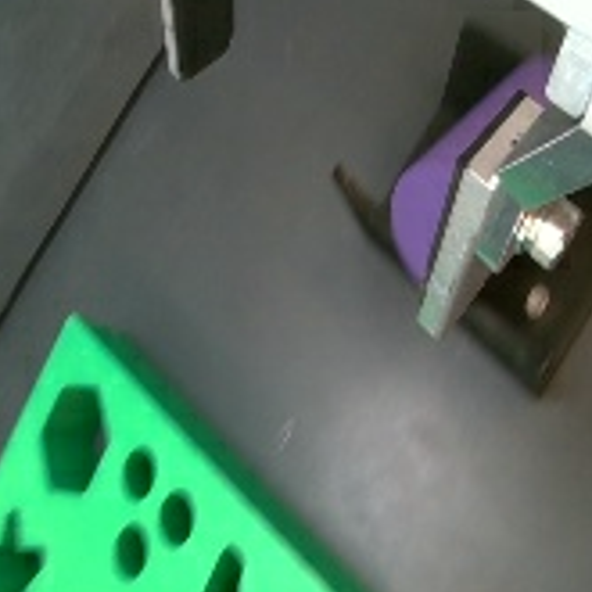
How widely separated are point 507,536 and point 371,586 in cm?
7.5

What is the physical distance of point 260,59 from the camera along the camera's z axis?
0.405m

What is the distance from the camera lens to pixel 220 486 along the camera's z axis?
0.984 ft

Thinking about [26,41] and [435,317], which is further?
[26,41]

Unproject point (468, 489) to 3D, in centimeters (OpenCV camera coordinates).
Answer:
(9.1, 7.7, 30.4)

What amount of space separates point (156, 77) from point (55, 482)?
240 millimetres

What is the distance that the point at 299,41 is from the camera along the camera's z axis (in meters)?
0.397

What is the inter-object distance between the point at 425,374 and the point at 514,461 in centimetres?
5.7

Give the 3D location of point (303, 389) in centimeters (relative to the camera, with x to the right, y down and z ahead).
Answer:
(0.4, 4.3, 34.7)

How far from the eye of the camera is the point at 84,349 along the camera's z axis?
349mm

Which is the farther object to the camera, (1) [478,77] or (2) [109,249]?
(2) [109,249]

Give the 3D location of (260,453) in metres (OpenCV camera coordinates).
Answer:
(-0.022, 0.073, 0.349)

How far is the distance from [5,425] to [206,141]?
0.226 metres

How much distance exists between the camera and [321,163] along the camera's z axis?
37.2cm

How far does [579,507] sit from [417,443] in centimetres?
8.1

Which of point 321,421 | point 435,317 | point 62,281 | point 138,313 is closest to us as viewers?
point 435,317

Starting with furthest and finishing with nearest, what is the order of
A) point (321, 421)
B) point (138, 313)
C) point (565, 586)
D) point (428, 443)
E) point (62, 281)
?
point (62, 281) > point (138, 313) > point (321, 421) > point (428, 443) > point (565, 586)

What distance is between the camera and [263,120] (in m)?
0.394

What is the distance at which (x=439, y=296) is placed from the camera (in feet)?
0.421

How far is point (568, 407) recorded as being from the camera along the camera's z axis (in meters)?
0.295

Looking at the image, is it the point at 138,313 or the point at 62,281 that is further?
the point at 62,281

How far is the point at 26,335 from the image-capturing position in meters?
0.435

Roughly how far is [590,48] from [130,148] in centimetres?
38.8
